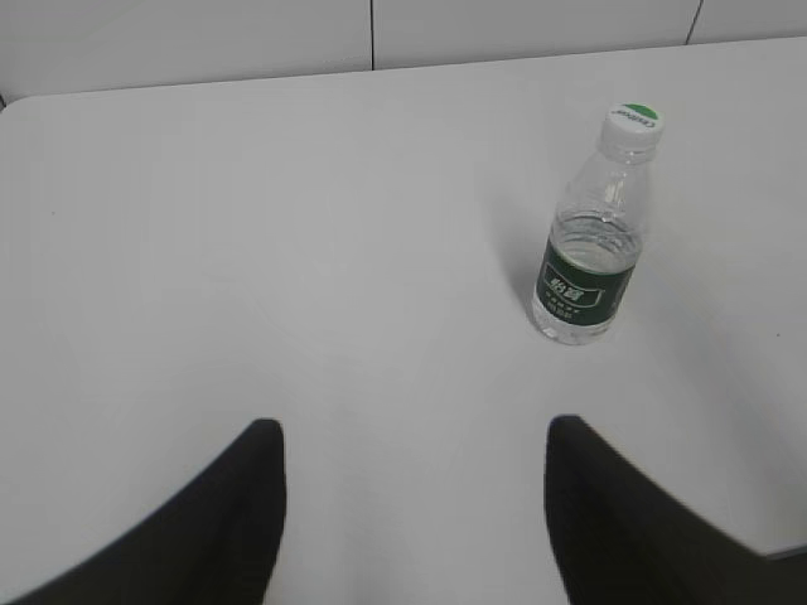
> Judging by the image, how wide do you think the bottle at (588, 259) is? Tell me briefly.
My estimate is 54 millimeters.
